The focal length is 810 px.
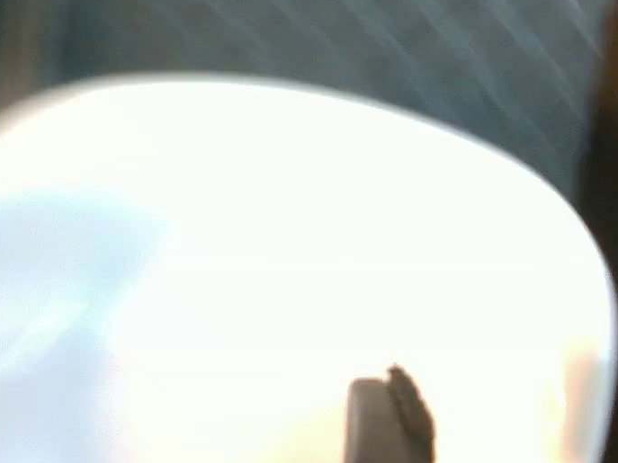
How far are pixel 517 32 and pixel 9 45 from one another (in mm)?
110

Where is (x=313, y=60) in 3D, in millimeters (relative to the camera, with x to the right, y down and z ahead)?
(1, -37, 177)

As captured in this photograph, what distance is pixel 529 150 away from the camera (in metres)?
0.181

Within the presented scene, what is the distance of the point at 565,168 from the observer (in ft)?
0.598

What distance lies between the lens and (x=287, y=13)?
0.175m

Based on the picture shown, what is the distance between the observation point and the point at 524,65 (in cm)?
17.9

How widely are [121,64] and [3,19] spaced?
0.028 m

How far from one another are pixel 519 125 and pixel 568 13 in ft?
0.082

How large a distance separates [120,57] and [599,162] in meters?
0.106

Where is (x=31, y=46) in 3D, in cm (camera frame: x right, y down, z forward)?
(-6.1, -4.1, 17.4)

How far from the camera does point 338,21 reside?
17.5 cm

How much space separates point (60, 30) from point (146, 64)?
2.0cm

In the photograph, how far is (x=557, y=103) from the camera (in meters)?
0.180

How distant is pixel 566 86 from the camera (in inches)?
7.09

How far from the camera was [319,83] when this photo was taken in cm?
17.8

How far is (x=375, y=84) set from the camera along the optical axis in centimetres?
17.8

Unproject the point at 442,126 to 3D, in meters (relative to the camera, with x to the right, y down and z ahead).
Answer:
(0.029, -0.023, 0.180)

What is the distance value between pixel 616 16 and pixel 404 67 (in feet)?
0.148
